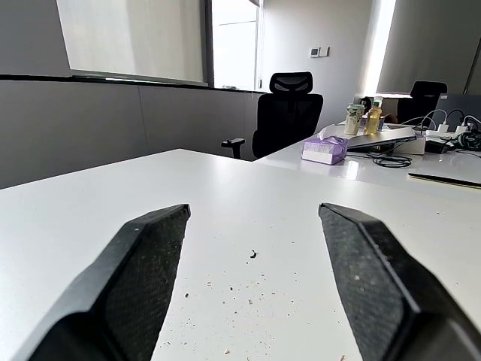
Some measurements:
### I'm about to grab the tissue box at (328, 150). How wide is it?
Approximately 71 mm

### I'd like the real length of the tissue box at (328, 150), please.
Approximately 129 mm

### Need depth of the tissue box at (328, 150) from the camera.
Approximately 637 mm

